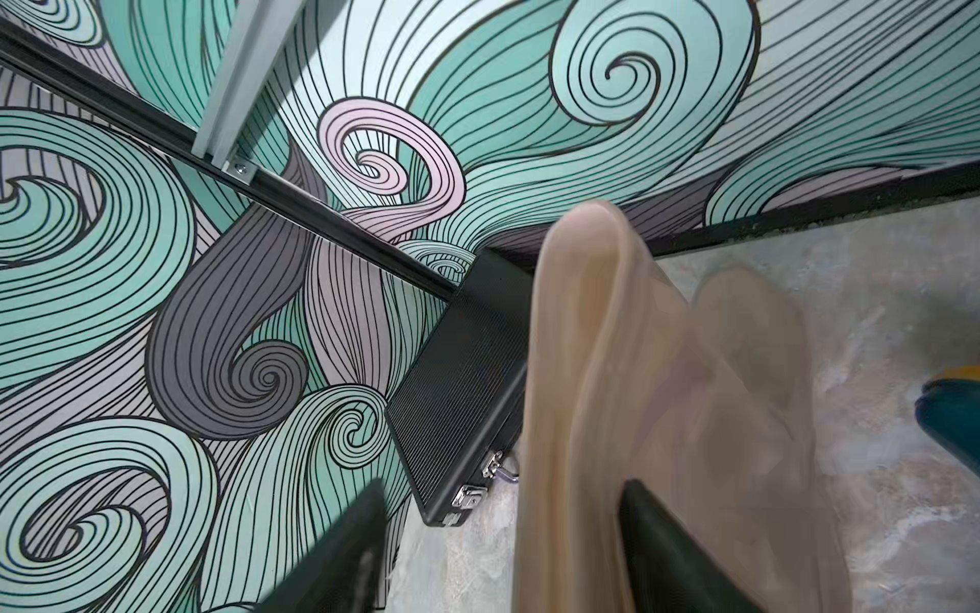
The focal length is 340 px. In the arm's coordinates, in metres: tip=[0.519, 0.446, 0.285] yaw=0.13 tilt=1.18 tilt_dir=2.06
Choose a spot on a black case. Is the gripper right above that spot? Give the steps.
Black case: pixel (454, 414)
Where the gripper would land: (733, 532)
Error right in the picture ≈ -0.259 m
Error up in the picture ≈ 0.121 m
Picture right, in the arm's axes = (cos(yaw), sin(yaw)) = (cos(0.13), sin(0.13)) = (0.992, 0.130)
Picture up, in the arm's axes = (-sin(yaw), cos(yaw)) = (-0.130, 0.992)
Move = error right · picture right + error up · picture up = -0.259 · (0.992, 0.130) + 0.121 · (-0.130, 0.992) = (-0.273, 0.086) m
Target = tip + move = (0.519, 0.446) + (-0.273, 0.086) = (0.246, 0.532) m
Length of the move = √((-0.273)² + 0.086²) = 0.286 m
Lined up (within 0.02 m)? 0.286 ≥ 0.02, so no
